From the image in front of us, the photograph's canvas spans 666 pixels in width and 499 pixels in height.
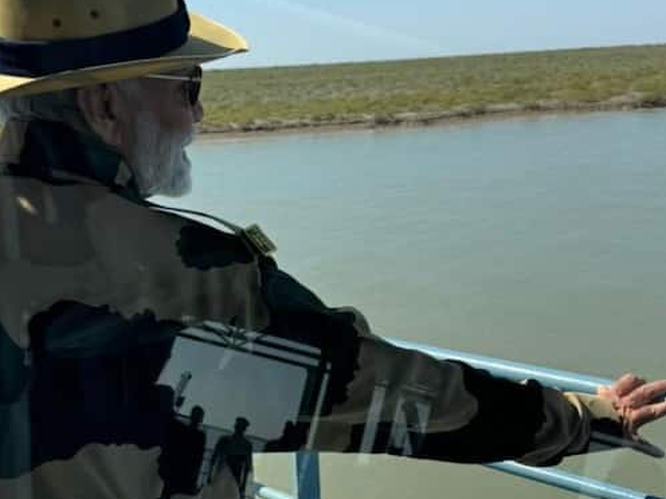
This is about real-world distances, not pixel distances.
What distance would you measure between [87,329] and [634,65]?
55687 millimetres

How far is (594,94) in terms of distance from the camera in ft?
99.9

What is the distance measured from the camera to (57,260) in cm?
90

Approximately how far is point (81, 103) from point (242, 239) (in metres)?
0.22

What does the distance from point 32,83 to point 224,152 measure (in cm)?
2089

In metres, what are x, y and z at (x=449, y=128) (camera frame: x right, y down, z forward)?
(2.89, -3.02, 24.39)

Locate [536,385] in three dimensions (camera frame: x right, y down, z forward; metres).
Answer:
(0.22, 0.15, 1.05)

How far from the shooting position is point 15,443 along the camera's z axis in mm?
922

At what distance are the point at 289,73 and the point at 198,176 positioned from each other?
206 ft

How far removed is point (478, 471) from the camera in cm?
463

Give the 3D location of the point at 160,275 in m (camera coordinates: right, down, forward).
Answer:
(-0.16, 0.02, 0.92)

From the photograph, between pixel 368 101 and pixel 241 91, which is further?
pixel 241 91

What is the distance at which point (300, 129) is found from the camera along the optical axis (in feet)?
86.3

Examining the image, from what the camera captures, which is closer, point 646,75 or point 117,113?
point 117,113

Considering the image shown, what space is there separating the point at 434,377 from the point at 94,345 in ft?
1.11

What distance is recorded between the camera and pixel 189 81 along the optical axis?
1.07m

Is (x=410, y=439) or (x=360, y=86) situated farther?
(x=360, y=86)

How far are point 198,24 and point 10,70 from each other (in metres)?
0.30

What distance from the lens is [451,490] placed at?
4.47 metres

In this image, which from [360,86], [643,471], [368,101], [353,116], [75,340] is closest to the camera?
[75,340]

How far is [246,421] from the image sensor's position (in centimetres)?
102

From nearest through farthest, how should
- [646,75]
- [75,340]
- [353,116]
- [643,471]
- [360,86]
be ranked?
[75,340] → [643,471] → [353,116] → [646,75] → [360,86]

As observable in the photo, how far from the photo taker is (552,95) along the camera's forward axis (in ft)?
102
